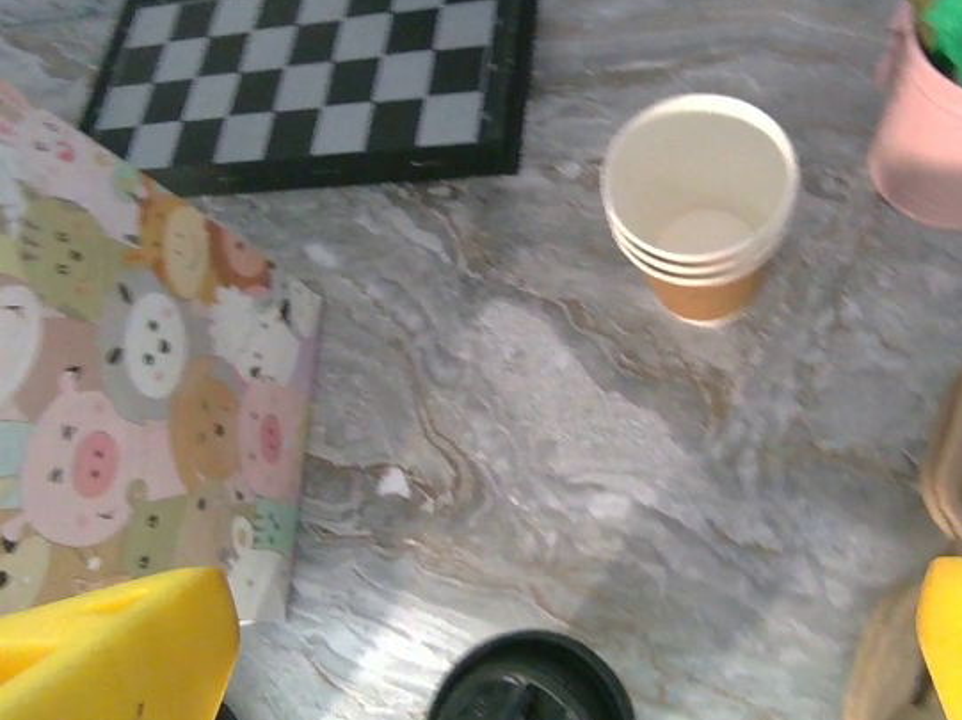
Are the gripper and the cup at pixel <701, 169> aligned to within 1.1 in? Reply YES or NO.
NO.
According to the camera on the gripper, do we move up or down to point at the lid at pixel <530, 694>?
Down.
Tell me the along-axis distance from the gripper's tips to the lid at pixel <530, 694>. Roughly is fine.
Approx. 4 in.
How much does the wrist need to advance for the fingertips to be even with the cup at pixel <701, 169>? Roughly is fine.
Approx. 11 in.
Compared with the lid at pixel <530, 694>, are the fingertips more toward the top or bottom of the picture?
Top.
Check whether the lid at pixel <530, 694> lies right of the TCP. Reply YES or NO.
NO.
